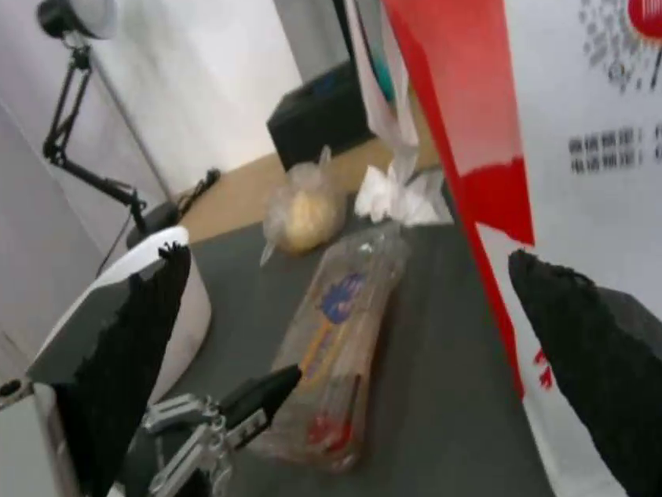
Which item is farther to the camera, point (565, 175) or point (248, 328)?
point (248, 328)

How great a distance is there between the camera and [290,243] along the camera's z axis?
53.8 centimetres

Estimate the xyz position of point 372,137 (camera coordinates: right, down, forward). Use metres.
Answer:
(0.077, -0.155, 0.717)

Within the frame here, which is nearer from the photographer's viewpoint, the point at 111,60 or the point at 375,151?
the point at 375,151

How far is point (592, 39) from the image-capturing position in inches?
5.14

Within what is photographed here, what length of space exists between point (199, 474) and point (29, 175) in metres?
1.294

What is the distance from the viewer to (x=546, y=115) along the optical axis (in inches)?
5.76

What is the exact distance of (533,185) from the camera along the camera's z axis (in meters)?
0.160

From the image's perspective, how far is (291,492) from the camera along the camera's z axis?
0.303 m

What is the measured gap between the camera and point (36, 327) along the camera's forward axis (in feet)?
3.429

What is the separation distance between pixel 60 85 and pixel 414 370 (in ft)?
3.859

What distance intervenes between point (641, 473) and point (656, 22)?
10.4 cm

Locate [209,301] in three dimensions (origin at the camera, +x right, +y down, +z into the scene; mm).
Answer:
(-185, 60, 573)

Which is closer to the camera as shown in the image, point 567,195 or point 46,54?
point 567,195

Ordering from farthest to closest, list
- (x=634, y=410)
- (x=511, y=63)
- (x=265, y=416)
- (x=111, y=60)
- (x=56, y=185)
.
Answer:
(x=56, y=185)
(x=111, y=60)
(x=265, y=416)
(x=511, y=63)
(x=634, y=410)

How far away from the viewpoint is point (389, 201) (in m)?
0.482

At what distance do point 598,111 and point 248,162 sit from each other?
0.938 meters

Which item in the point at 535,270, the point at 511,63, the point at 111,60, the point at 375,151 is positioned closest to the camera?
the point at 535,270

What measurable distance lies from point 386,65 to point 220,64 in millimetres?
760

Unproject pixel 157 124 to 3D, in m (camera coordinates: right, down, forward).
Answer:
(-0.488, -0.262, 1.057)

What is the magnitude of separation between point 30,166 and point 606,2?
1.474 metres

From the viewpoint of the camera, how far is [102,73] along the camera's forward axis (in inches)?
40.01

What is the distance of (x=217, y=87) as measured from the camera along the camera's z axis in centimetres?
93.8
